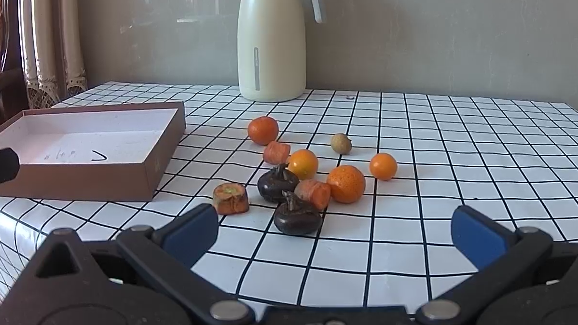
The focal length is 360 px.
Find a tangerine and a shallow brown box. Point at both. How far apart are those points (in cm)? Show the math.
Tangerine: pixel (349, 183), depth: about 35.8 cm
Shallow brown box: pixel (107, 153), depth: about 44.1 cm
Gap across the image: about 34.2 cm
Depth gap = 44.1 - 35.8 = 8.3 cm
Total distance = sqrt(gap across the image^2 + depth gap^2) = sqrt(34.2^2 + 8.3^2) = 35.2 cm
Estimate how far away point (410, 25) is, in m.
0.73
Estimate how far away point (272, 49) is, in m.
0.65
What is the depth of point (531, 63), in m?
0.71
